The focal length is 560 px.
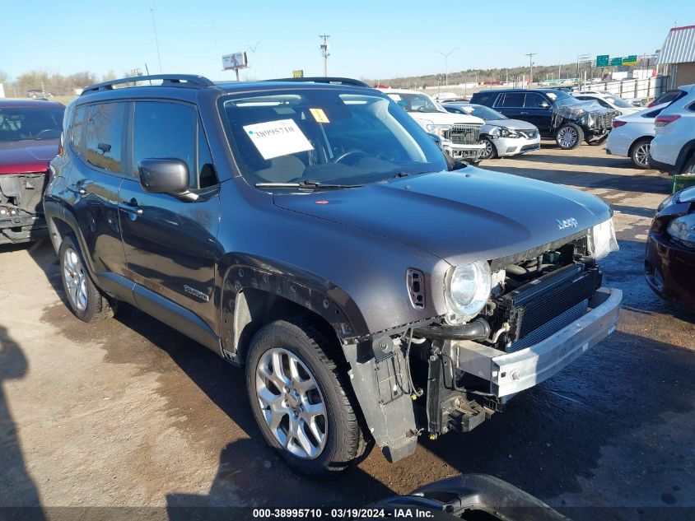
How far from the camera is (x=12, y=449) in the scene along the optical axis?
11.1ft

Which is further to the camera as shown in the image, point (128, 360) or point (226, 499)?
point (128, 360)

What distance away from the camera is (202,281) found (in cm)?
326

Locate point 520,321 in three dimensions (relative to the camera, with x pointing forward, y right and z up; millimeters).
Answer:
(2587, 797, -282)

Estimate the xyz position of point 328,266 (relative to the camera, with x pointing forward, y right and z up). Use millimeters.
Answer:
(2463, -85, -25)

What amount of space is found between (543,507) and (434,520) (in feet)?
1.26

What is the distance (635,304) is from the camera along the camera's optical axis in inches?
199

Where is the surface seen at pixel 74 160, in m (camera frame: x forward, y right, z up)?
(4.80, -2.34, 0.86)

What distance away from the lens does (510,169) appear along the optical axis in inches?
531

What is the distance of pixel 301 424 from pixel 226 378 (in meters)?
1.38

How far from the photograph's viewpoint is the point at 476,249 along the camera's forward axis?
95.2 inches

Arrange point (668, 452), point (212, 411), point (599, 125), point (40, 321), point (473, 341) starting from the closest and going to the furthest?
point (473, 341), point (668, 452), point (212, 411), point (40, 321), point (599, 125)

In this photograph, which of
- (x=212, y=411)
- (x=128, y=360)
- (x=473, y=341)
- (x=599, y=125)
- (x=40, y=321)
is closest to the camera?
(x=473, y=341)

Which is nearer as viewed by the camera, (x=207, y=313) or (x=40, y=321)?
(x=207, y=313)

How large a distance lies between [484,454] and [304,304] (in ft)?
4.56

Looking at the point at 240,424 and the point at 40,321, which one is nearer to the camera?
the point at 240,424

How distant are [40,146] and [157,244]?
576 centimetres

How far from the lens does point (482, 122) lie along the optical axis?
569 inches

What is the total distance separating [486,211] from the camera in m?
2.76

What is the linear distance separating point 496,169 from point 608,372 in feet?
33.9

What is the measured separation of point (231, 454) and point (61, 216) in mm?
3003

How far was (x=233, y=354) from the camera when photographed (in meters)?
3.21

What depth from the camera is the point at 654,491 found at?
9.01 ft
